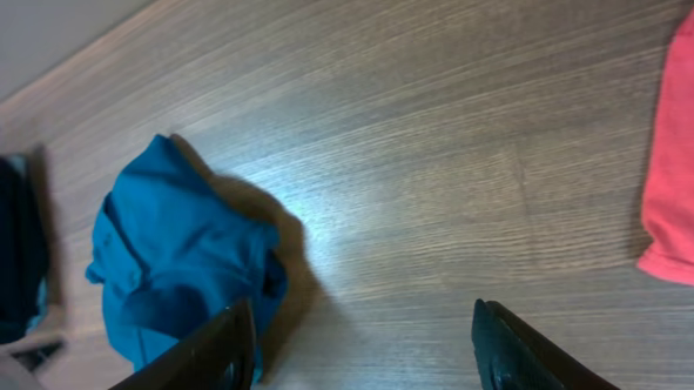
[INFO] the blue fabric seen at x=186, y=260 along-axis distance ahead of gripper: 20.7 cm
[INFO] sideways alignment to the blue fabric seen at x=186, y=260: left 16.9 cm
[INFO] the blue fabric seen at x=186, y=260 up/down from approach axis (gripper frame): down 13.8 cm
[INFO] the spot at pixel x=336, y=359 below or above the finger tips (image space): below
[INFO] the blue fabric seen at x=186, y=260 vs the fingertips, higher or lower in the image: higher
